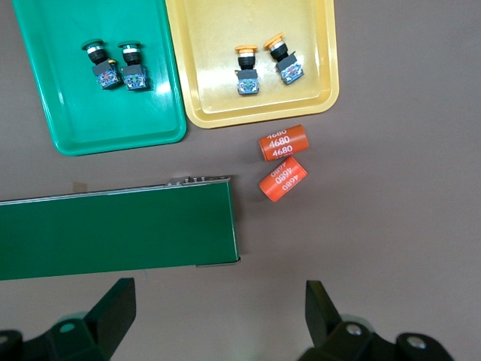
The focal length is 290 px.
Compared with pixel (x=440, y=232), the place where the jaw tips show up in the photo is lower.
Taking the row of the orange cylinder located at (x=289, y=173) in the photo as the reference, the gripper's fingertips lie below it.
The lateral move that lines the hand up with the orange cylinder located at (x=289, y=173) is 4 inches to the right.
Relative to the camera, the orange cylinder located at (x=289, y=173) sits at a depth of 20 inches.
